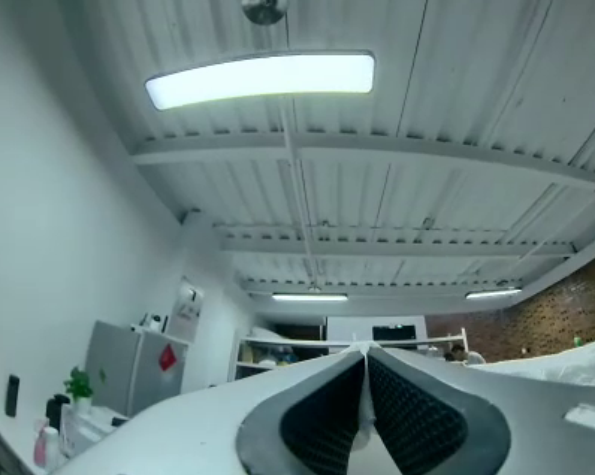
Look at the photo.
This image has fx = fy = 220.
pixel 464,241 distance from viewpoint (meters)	2.34
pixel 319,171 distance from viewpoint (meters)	1.85
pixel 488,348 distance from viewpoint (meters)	3.93
